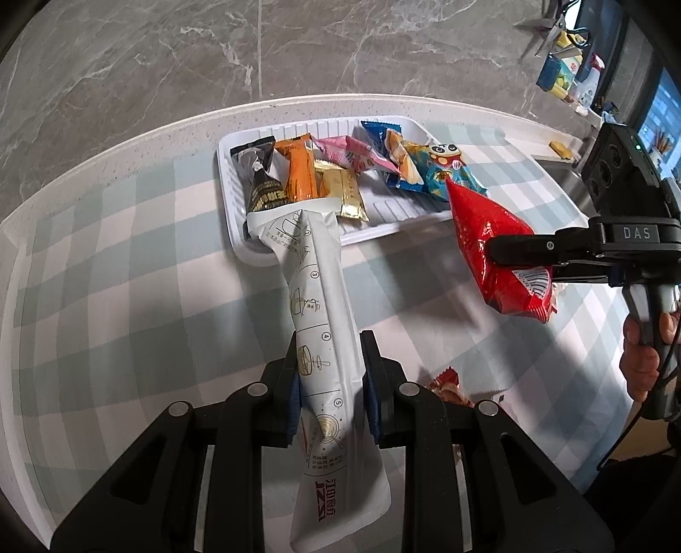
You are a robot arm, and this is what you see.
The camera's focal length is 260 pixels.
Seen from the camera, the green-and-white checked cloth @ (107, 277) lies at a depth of 207 mm.
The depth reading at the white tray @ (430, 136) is 356 mm.
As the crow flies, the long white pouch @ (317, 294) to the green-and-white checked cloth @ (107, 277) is 259 mm.
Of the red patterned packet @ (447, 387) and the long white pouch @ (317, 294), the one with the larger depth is the red patterned packet.
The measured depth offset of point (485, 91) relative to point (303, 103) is 89 mm.
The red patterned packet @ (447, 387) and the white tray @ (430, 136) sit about 360 mm from each other.
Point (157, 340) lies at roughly 186 mm from the camera.
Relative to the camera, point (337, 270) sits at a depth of 114 mm.
